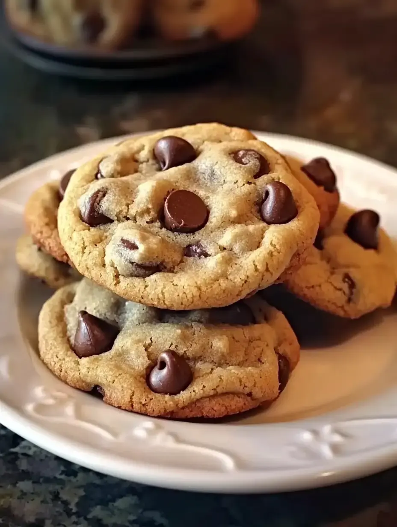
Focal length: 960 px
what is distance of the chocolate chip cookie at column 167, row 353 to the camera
26.1 centimeters
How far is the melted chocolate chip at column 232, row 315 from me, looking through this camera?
27.5 centimeters
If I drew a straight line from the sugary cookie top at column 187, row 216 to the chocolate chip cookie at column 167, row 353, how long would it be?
3.9 centimeters
